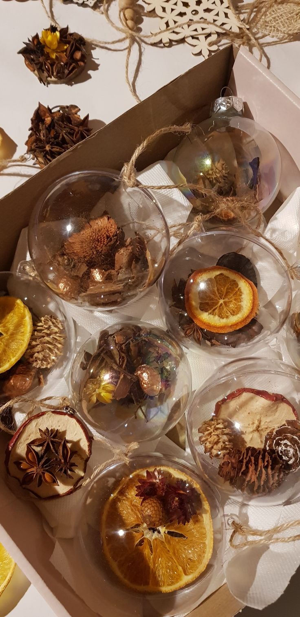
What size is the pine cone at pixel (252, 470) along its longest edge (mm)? Somewhere around 35 mm.
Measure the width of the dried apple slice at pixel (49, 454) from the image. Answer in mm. Maybe 54 mm.
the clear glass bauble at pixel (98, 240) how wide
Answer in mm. I'd say 81 mm.
